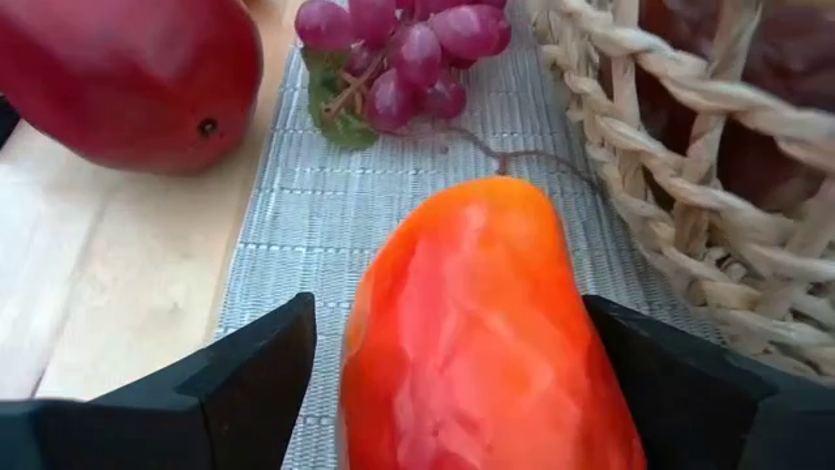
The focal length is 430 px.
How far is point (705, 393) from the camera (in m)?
0.068
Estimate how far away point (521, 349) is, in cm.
7.9
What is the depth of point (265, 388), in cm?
7.7
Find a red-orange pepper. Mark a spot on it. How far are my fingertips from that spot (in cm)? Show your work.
Where the fingertips would meet: pixel (454, 311), depth ≈ 10.9 cm
Red-orange pepper: pixel (479, 391), depth ≈ 7.5 cm
Forward = object depth − fingertip depth = 7.5 − 10.9 = -3.4 cm
Right of the fingertips ≈ 0.1 cm
Down from the fingertips ≈ 0.9 cm
Distance = √(forward² + right² + down²) = √((-3.4)² + 0.1² + 0.9²) = 3.5 cm
